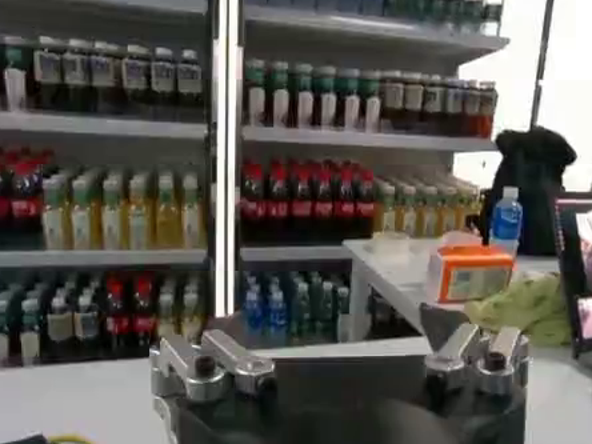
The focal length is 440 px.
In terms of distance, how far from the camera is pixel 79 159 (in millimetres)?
1520

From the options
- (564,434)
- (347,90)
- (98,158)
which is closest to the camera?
(564,434)

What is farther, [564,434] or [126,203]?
[126,203]

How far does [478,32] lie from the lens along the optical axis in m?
1.407

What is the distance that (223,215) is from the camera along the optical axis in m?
1.194

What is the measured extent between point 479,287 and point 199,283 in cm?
92.0

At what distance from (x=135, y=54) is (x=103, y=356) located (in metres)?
0.863

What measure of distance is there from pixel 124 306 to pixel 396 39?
3.833 ft

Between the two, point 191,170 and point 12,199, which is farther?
point 191,170

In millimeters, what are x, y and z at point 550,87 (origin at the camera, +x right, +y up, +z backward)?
(1243, 658, -2072)

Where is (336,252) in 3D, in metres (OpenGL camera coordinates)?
(0.128, -0.095, -1.366)

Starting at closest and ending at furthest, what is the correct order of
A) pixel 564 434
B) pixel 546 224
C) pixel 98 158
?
1. pixel 564 434
2. pixel 546 224
3. pixel 98 158

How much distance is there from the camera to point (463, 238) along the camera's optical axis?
0.885 m

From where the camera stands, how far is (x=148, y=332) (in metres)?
1.330

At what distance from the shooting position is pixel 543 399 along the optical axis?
1.703 ft

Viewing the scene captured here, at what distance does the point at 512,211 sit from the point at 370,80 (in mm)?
644

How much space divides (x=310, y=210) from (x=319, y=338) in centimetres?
42.4

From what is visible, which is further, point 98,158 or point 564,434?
point 98,158

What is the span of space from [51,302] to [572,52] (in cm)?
244.9

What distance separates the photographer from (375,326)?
1486mm

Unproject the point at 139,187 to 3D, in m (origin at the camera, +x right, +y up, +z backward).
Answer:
(-0.439, 0.097, -1.273)

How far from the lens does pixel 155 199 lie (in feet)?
4.324

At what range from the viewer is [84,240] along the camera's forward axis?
4.130 ft
